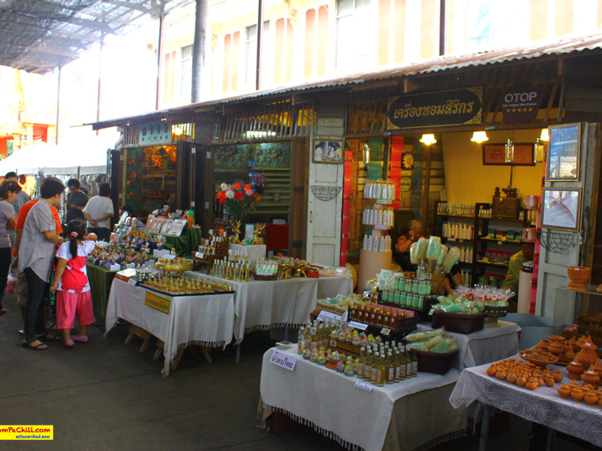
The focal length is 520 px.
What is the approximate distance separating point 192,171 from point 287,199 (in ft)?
6.91

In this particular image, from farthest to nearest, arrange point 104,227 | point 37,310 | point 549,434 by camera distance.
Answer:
point 104,227
point 37,310
point 549,434

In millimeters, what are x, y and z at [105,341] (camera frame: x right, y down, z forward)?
(-2415, 1432, 6342)

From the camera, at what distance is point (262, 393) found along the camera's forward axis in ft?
13.4

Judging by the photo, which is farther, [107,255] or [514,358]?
[107,255]

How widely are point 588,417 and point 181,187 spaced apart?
869 centimetres

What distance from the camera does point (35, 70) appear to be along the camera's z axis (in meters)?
23.4

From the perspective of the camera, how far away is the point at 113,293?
251 inches

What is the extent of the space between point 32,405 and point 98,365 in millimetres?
1107

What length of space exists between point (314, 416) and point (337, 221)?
17.0ft

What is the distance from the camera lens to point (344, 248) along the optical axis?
8.92 m

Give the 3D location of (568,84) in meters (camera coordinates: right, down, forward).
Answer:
(3.06, -1.62, 5.94)

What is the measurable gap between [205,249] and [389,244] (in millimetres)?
3758

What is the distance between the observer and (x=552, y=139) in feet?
19.0

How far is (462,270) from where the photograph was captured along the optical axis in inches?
383

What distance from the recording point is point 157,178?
1222 centimetres

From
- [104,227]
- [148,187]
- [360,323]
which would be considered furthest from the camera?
[148,187]

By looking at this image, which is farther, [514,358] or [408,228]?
[408,228]

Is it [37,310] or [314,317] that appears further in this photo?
[37,310]

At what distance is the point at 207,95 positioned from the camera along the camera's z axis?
52.9 feet

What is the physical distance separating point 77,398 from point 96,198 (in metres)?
5.76

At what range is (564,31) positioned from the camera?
32.9 ft

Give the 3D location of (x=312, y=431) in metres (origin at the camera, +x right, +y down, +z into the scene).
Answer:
(0.09, 1.65, 4.15)
